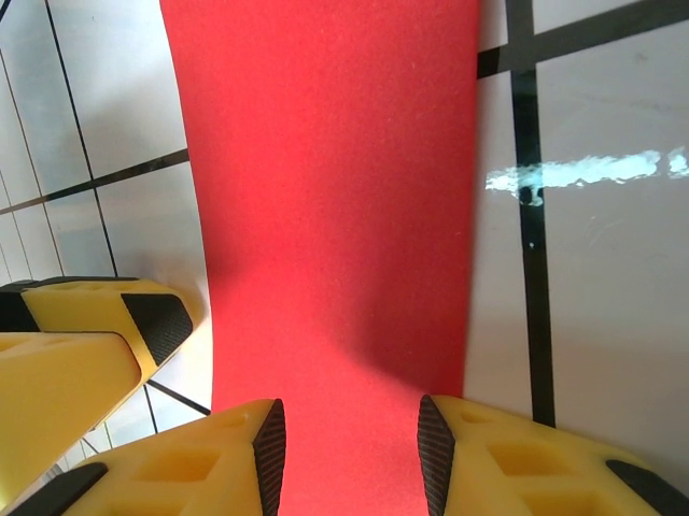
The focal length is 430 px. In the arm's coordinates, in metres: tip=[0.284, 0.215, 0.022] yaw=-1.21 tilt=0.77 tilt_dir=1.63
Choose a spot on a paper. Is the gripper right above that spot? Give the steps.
Paper: at (334, 194)
Going straight down, the gripper lands at: (385, 397)
Gap right in the picture ~ -0.013 m
Gap up in the picture ~ 0.048 m
Picture right, in the arm's axes = (cos(yaw), sin(yaw)) = (cos(-1.21), sin(-1.21)) = (0.353, -0.936)
Picture up, in the arm's axes = (-sin(yaw), cos(yaw)) = (0.936, 0.353)
Move = gap right * picture right + gap up * picture up = -0.013 * (0.353, -0.936) + 0.048 * (0.936, 0.353) = (0.040, 0.029) m
New position = tip + move = (0.284, 0.215) + (0.040, 0.029) = (0.324, 0.244) m
Length of the move = sqrt(0.040**2 + 0.029**2) = 0.049 m
Lined up (within 0.02 m)? 0.049 >= 0.02, so no
